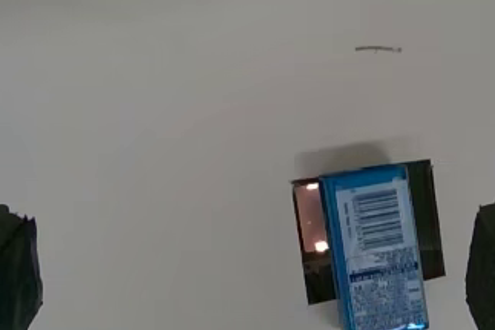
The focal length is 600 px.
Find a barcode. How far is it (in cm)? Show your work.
Location: (377, 207)
Opposite edges: (374, 192), (381, 247)
Span in the image = sqrt((381 - 374)^2 + (247 - 192)^2) = 55 px
Physical span: about 2.5 cm
Depth = focal length * physical span / span in the image = 600 * 2.5 / 55 = 27.3 cm
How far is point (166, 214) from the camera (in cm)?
27.3
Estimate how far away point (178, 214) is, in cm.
27.4
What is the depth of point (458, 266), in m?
0.301
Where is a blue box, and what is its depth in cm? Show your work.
Location: (374, 246)
Opposite edges: (332, 260), (418, 248)
Span in the image = sqrt((418 - 332)^2 + (260 - 248)^2) = 87 px
Physical span: about 4.0 cm
Depth = focal length * physical span / span in the image = 600 * 4.0 / 87 = 27.6 cm
